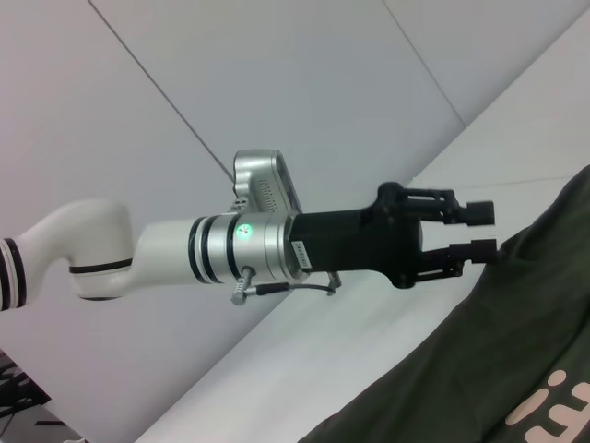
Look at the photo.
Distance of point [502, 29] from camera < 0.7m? No
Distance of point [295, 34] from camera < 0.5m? No
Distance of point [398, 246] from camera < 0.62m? Yes
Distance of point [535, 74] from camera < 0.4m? No
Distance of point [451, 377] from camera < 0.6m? Yes
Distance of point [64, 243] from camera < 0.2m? No
